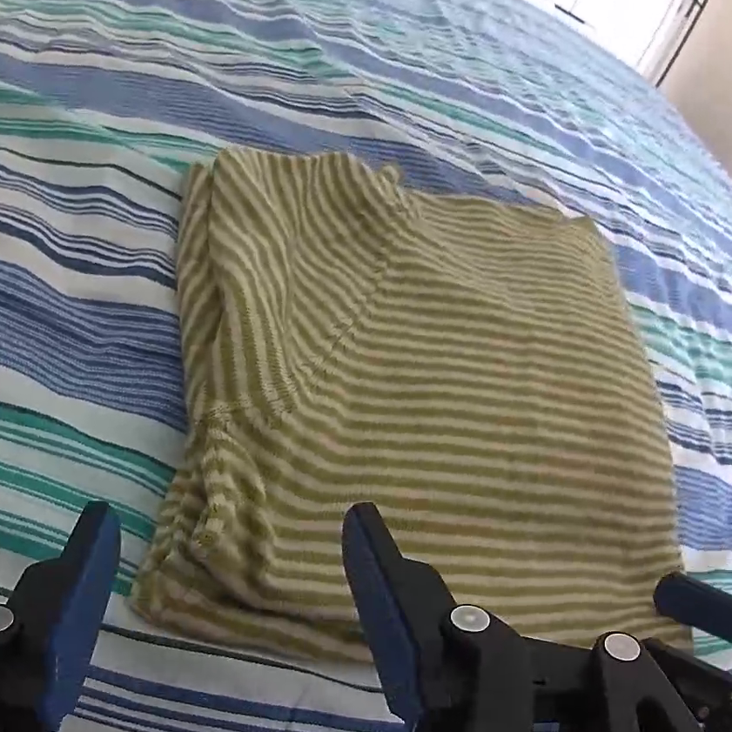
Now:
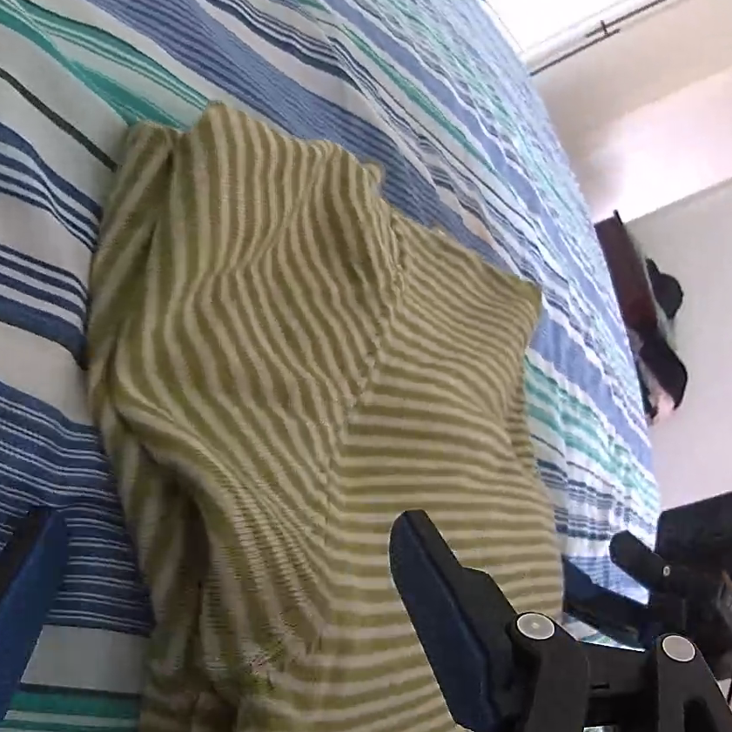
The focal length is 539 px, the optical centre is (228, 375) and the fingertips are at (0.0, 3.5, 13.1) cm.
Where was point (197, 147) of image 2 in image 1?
[215, 171]
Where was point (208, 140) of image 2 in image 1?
[222, 166]
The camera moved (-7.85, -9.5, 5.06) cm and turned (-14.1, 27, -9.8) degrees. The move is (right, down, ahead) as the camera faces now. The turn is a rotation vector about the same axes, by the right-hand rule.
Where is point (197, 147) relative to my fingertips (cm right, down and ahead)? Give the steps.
In image 1: (215, 171)
Lens distortion: large, but it mostly cancels out here
Without the rotation = (215, 171) rotated by (14.1, -27, 9.8) degrees = (-25, -67)
Parallax in x = -25 - 197 = -222 px
Pixels from centre = -25 - 228 = -253 px
Depth = (focal length * move right - pixels from centre * move ahead) / parallax = (539 * (-7.85) - (-253) * 5.06) / (-222) = (-4231.15 - (-1280.18)) / (-222) = -2950.97 / (-222) = 13.3 cm
Right of the camera ≈ -0.8 cm
Down from the camera ≈ -6.0 cm
Offset = (right, down, depth) - fingertips = (-0.8, -6.0, 13.3) - (0.0, 3.5, 13.1) = (-0.8, -9.5, 0.2) cm
Would closing now pinch that exact spot? no
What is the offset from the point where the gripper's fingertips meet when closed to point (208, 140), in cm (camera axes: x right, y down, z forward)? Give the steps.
In image 1: (222, 166)
Lens distortion: large, but it mostly cancels out here
Without the rotation = (222, 166) rotated by (14.1, -27, 9.8) degrees = (-14, -69)
Parallax in x = -14 - 208 = -222 px
Pixels from centre = -14 - 228 = -242 px
Depth = (focal length * move right - pixels from centre * move ahead) / parallax = (539 * (-7.85) - (-242) * 5.06) / (-222) = (-4231.15 - (-1224.52)) / (-222) = -3006.63 / (-222) = 13.5 cm
Right of the camera ≈ -0.5 cm
Down from the camera ≈ -6.4 cm
Offset = (right, down, depth) - fingertips = (-0.5, -6.4, 13.5) - (0.0, 3.5, 13.1) = (-0.5, -9.9, 0.4) cm
Would closing now pinch that exact spot? no
